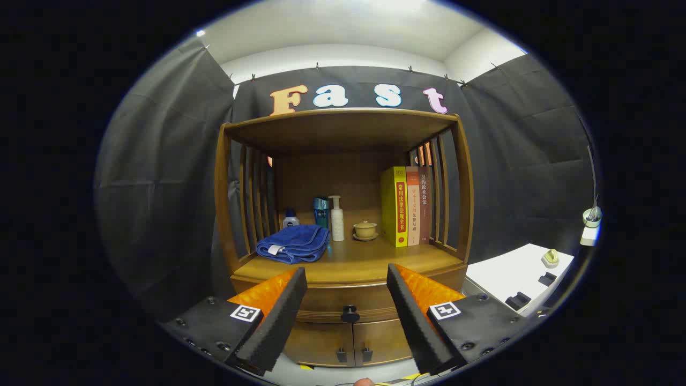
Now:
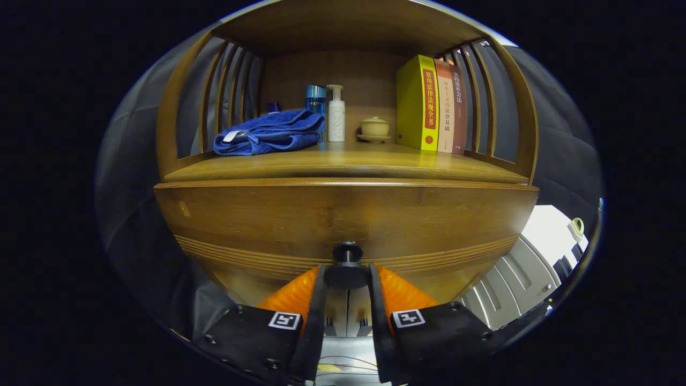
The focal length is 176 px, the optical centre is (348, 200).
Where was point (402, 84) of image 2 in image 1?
[383, 190]
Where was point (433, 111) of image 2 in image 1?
[403, 218]
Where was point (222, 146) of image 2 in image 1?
[266, 253]
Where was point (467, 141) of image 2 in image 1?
[431, 231]
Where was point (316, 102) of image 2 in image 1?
[322, 213]
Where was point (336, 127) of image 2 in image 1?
[338, 231]
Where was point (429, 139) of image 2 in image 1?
[401, 239]
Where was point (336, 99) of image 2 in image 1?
[336, 208]
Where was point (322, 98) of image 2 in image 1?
[326, 209]
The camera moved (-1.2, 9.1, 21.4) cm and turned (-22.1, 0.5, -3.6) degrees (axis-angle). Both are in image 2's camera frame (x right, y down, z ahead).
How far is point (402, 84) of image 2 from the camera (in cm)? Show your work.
In image 1: (383, 190)
Lens distortion: too large to triangulate
Depth by eye ≈ 36.1 cm
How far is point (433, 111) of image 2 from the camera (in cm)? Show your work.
In image 1: (403, 218)
Lens distortion: too large to triangulate
Depth by eye ≈ 29.1 cm
